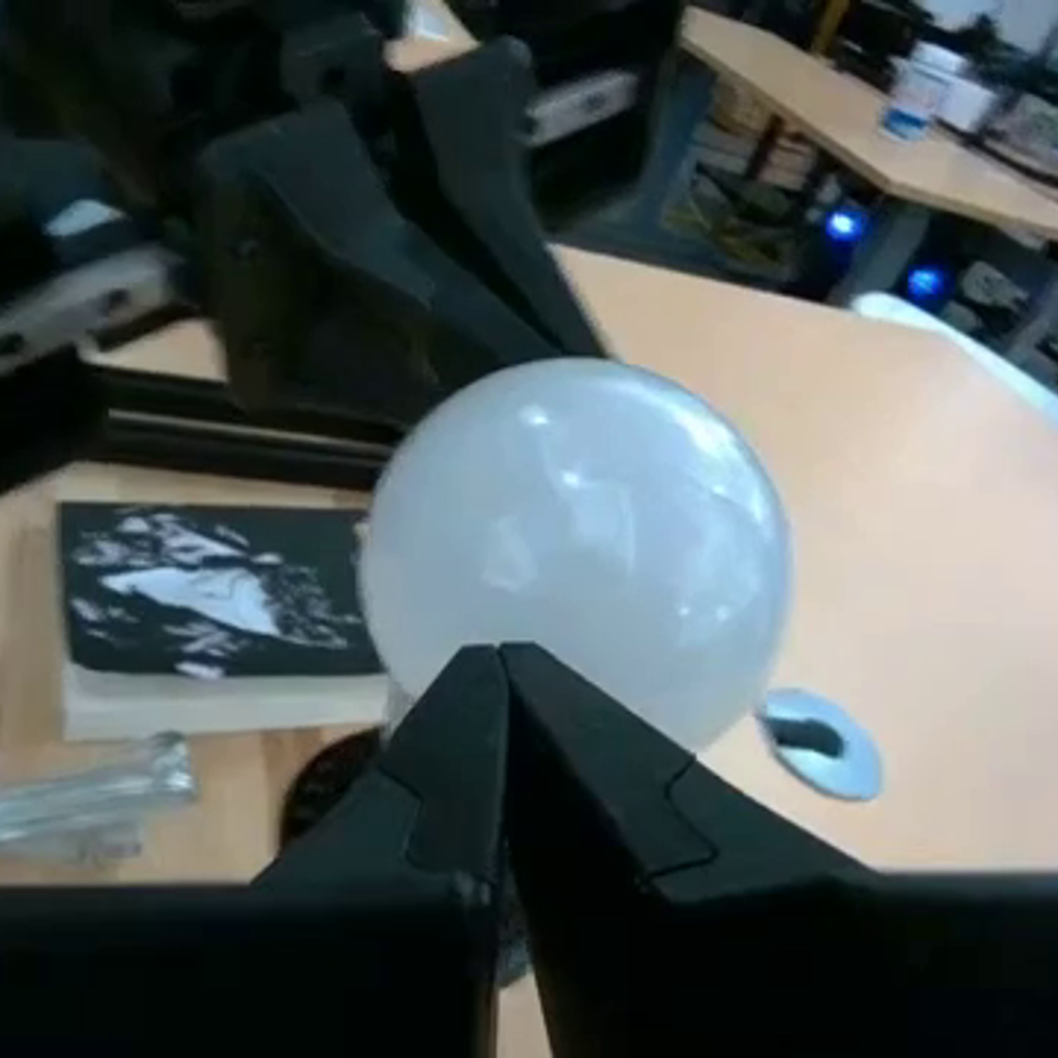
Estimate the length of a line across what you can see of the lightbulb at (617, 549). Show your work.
Actual size: about 5.7 cm
Endpoints: (372, 518), (788, 572)
Size in pixels = sqrt((788 - 372)^2 + (572 - 518)^2) = 419 px
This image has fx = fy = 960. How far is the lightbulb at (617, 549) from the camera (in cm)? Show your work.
Distance = focal length * actual size / size in pixels = 960 * 5.7 / 419 = 13.1 cm
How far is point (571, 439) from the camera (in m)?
0.127
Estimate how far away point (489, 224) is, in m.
0.169
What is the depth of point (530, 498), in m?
0.124
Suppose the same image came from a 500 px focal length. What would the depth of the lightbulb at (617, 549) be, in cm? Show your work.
Distance = focal length * actual size / size in pixels = 500 * 5.7 / 419 = 6.8 cm
